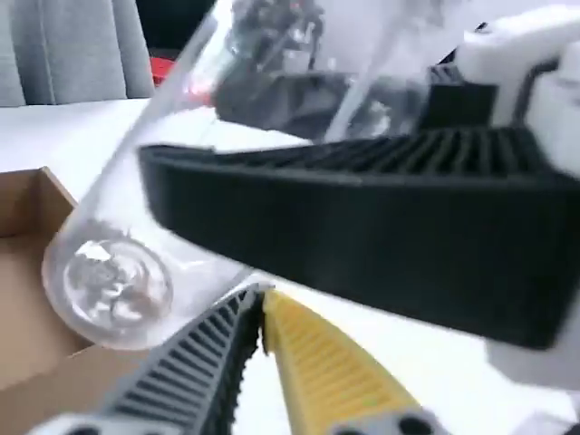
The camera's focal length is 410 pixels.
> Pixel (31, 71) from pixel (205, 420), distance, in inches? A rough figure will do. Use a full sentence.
The actual distance between pixel (31, 71) and pixel (205, 420) is close to 23 inches.
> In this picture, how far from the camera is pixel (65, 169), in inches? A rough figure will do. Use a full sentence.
The image puts pixel (65, 169) at a depth of 16 inches.
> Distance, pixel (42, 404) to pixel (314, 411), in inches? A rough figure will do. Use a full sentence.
The distance separating pixel (42, 404) and pixel (314, 411) is roughly 7 inches.
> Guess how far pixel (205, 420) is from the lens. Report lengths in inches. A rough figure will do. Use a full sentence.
Measured from the camera, pixel (205, 420) is 3 inches away.
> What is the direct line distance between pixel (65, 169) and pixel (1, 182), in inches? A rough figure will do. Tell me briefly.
Straight-line distance, pixel (65, 169) to pixel (1, 182): 4 inches.
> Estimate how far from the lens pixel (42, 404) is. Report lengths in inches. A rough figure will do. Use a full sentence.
The depth of pixel (42, 404) is 8 inches.
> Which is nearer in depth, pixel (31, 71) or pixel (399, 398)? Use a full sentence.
Pixel (31, 71) and pixel (399, 398) differ in depth, and the closer of them is pixel (399, 398).
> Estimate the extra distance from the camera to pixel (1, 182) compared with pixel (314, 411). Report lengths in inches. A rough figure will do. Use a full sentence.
Seen from the camera, pixel (1, 182) lies further off than pixel (314, 411) by about 9 inches.
